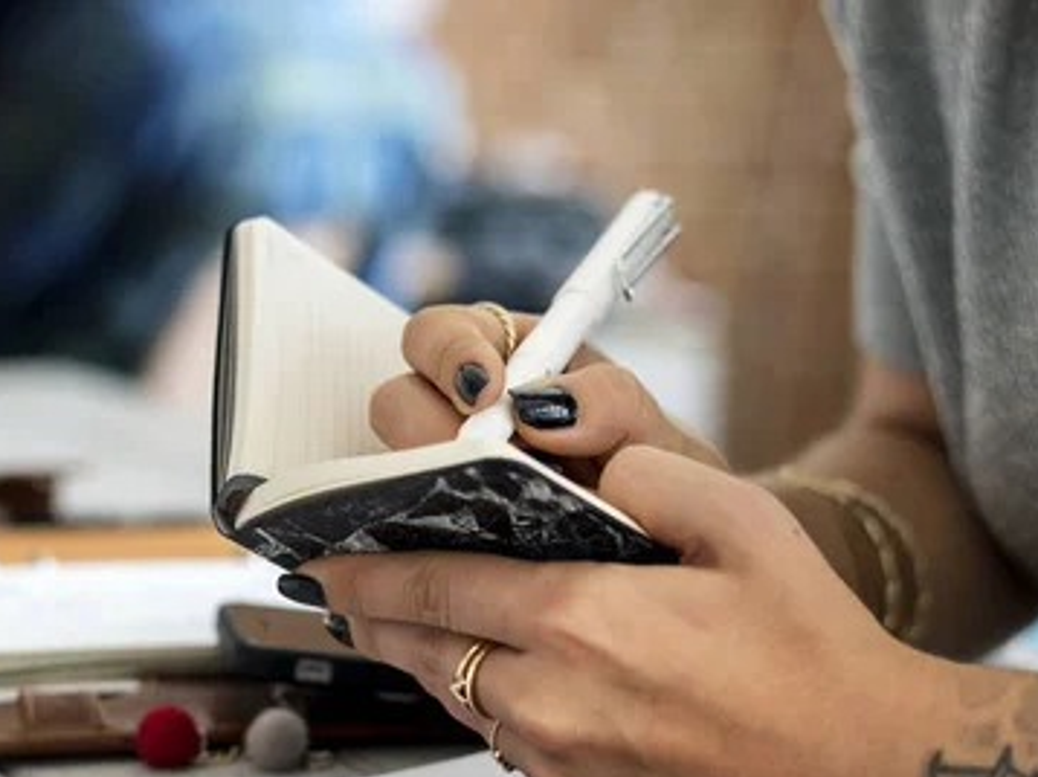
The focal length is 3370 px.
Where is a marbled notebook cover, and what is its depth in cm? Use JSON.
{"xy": [447, 517], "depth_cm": 78.2}
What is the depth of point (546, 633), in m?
0.79
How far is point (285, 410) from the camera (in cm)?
85.4
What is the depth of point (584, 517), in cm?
77.7
